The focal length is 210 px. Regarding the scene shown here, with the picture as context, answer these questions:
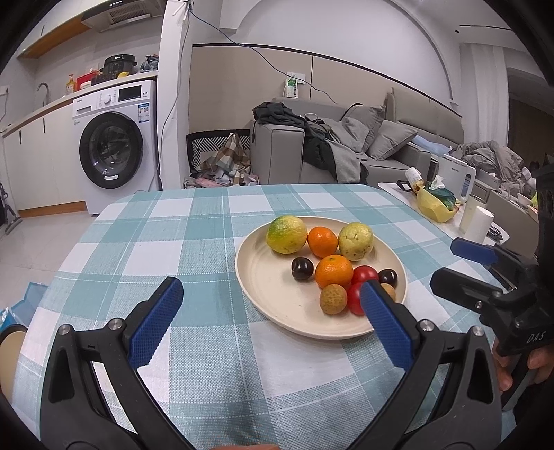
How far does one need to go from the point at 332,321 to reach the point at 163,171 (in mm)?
1465

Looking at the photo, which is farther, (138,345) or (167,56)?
(167,56)

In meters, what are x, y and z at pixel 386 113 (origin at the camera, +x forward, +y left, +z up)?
(2.096, -1.400, 1.272)

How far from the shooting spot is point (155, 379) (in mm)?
140

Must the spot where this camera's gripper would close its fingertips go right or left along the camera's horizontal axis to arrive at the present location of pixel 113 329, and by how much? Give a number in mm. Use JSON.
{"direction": "left", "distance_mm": 59}

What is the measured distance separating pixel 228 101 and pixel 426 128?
258.9 cm

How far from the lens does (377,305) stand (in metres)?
0.087

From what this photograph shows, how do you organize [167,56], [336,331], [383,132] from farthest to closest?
1. [383,132]
2. [167,56]
3. [336,331]

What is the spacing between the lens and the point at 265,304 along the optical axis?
24.6 cm

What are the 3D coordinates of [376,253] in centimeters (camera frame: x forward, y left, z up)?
(31.5, -17.1, -5.9)

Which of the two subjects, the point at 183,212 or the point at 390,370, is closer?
the point at 390,370

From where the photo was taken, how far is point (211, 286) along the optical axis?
10.43 inches

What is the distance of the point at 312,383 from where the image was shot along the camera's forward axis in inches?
6.11

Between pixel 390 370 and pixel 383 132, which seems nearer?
pixel 390 370

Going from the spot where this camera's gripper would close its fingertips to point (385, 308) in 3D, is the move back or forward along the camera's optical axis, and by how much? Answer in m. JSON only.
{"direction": "back", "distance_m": 0.052}

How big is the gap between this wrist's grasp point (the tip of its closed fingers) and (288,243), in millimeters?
179

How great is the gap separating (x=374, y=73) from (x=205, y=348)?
9.092 ft

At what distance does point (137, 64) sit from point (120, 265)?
2.045m

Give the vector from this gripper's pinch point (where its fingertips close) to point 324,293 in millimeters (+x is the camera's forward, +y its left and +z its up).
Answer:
(95, -60, -51)

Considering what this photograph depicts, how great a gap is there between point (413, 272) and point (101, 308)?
47.5 centimetres

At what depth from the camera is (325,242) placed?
30.6 centimetres

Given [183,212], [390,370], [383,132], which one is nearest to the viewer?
[390,370]

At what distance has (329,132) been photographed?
1.559m

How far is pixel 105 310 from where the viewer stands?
0.192 meters

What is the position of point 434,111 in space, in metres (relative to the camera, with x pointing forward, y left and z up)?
(2.135, -2.370, 1.536)

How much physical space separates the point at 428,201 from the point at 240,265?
0.839 meters

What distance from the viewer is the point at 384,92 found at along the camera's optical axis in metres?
1.976
